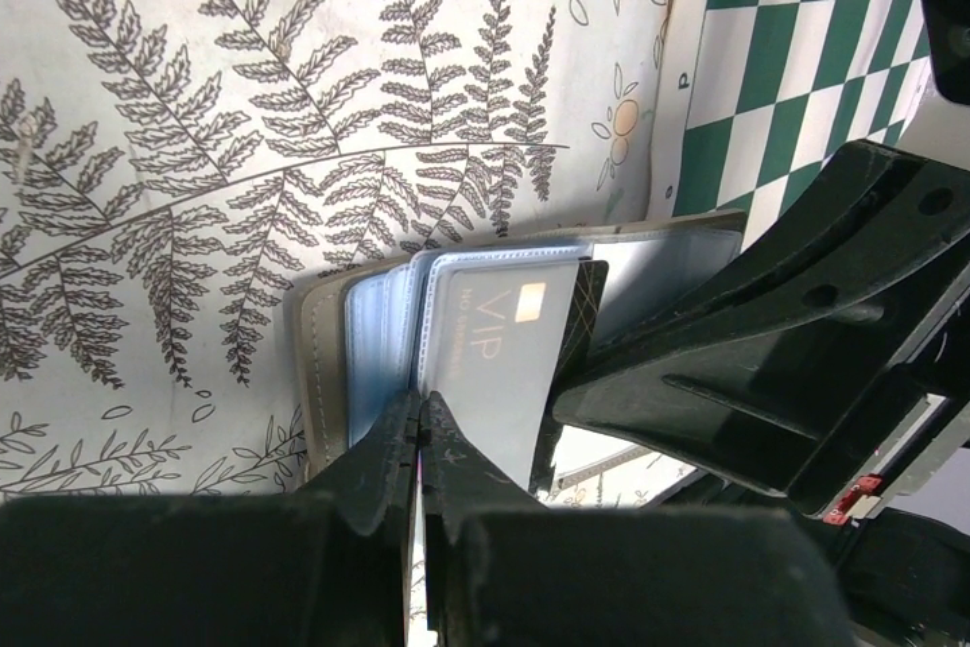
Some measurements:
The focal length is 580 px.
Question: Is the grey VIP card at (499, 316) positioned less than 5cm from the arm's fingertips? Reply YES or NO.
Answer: YES

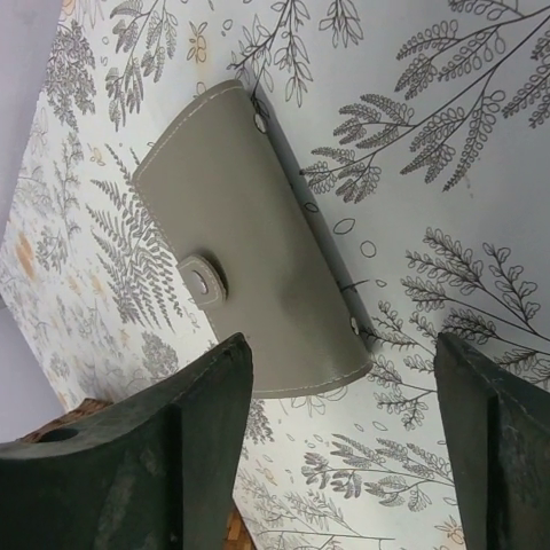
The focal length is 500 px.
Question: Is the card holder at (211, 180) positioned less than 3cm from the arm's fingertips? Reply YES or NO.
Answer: NO

